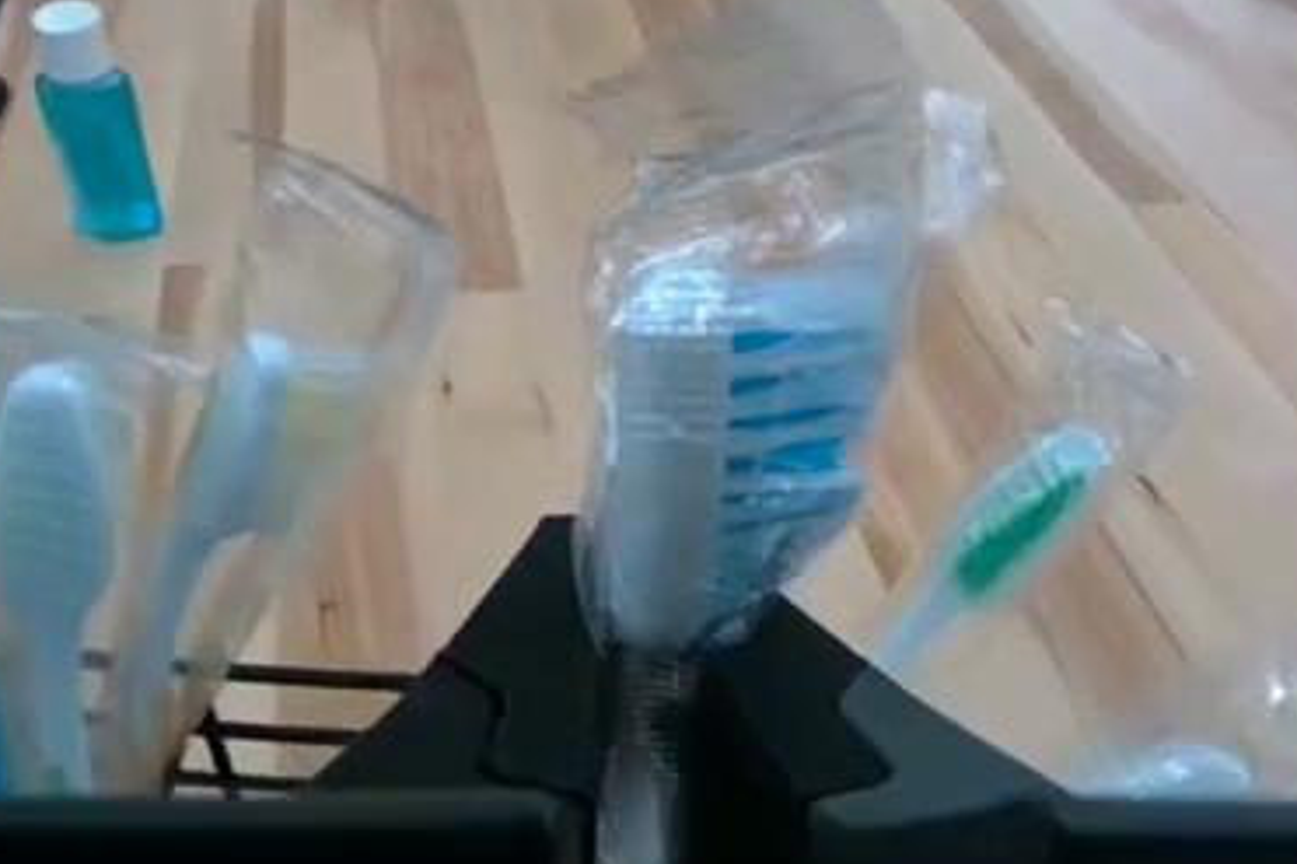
**which one closer to camera, the toothbrush located at (57, 477) or the teal bottle?**
The toothbrush

**Before I do anything, I need to know how wide the teal bottle is.**
Approximately 3.3 cm

**How long is the teal bottle please?**
Approximately 9.2 cm

